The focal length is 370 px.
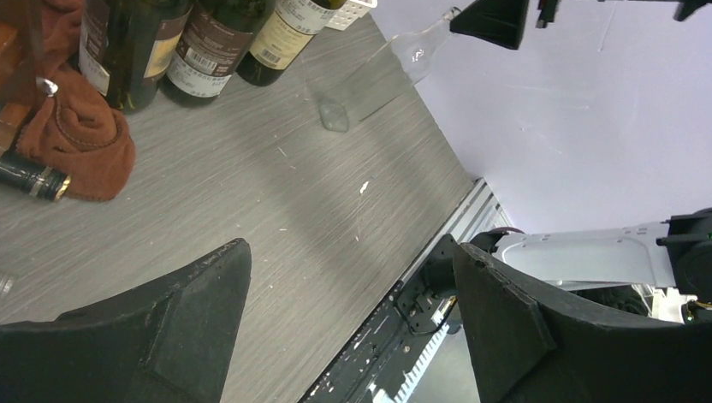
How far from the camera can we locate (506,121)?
736 millimetres

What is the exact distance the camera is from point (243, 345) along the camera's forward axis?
425 mm

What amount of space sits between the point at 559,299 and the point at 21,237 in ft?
1.413

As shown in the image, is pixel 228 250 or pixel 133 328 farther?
pixel 228 250

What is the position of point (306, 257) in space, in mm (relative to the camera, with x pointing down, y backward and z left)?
(76, -509, 68)

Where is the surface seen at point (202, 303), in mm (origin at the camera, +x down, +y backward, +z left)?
(28, -103, 43)

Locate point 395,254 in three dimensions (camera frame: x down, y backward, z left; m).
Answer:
(0.088, -0.612, -0.066)

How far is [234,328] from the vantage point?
0.130 metres

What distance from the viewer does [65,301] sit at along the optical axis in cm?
34.0

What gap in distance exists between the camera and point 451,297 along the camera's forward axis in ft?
2.122

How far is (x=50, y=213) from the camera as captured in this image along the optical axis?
0.351 metres

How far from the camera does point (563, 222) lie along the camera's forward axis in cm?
77.5

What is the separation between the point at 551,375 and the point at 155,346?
8.3 centimetres

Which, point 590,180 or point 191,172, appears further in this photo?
point 590,180

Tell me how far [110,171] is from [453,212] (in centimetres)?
58.2

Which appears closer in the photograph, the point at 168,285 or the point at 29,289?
the point at 168,285

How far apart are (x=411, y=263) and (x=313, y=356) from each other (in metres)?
0.234

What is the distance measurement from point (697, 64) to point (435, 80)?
1.355 ft

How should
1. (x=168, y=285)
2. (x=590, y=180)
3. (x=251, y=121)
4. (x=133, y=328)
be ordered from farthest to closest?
(x=590, y=180) > (x=251, y=121) > (x=168, y=285) > (x=133, y=328)

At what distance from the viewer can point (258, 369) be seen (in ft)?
1.406

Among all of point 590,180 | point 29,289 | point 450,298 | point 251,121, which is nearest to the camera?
point 29,289

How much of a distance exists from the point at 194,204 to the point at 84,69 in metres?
0.171

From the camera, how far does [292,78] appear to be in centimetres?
58.2
